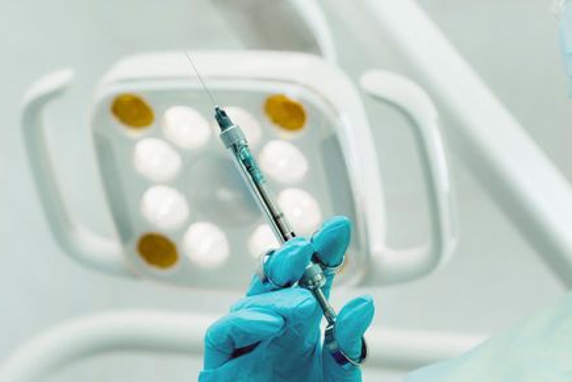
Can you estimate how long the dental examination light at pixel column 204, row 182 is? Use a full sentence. Measured along its longest side, the dental examination light at pixel column 204, row 182 is about 28.4 centimeters.
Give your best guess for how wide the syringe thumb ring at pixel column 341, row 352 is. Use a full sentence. Edge to edge, the syringe thumb ring at pixel column 341, row 352 spans 2.7 centimeters.
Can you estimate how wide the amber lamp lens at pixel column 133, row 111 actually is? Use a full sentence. The width across the amber lamp lens at pixel column 133, row 111 works out to 3.0 centimeters.
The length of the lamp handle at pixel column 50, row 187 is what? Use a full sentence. Taking its longest dimension, the lamp handle at pixel column 50, row 187 measures about 13.6 centimeters.
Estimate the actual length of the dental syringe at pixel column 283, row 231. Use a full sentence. Along its longest axis, the dental syringe at pixel column 283, row 231 measures 16.1 centimeters.
